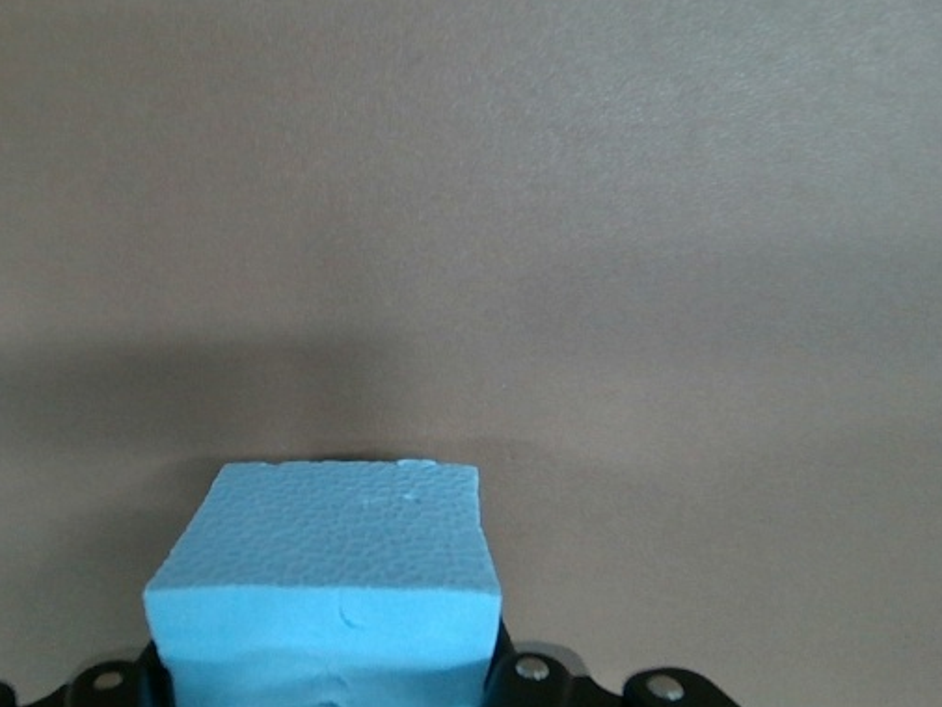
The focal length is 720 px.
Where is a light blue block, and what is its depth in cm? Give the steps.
Pixel: (322, 601)
Edges: (149, 624), (497, 624)
Apparent size = 497 - 149 = 348 px
Real size ≈ 5.7 cm
Depth = focal length · real size / apparent size = 720 · 5.7 / 348 = 11.8 cm
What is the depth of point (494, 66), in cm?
18.8
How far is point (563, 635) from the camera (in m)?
0.209
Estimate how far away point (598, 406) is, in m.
0.199
